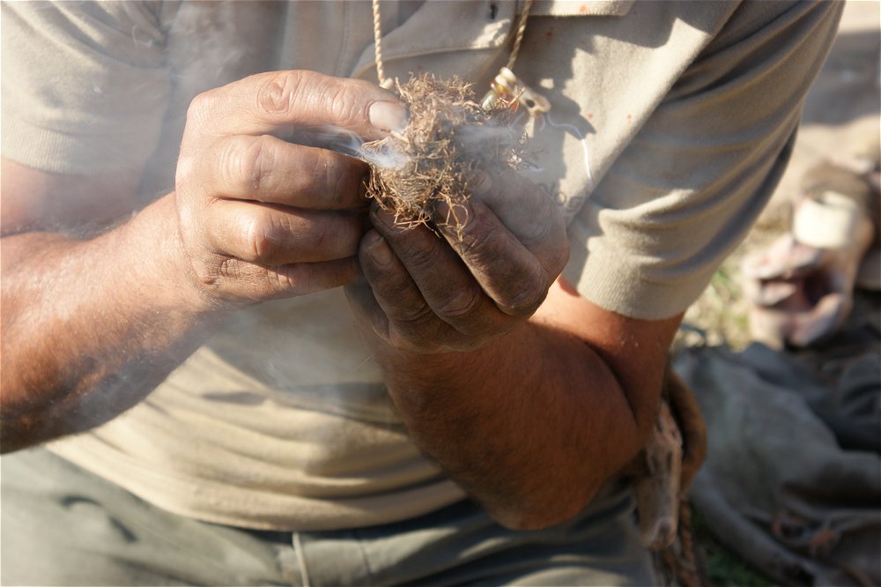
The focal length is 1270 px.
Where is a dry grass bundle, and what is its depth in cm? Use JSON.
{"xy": [440, 151], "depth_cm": 47.9}
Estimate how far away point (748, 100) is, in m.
0.657
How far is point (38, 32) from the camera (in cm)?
62.6
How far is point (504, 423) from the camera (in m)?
0.670
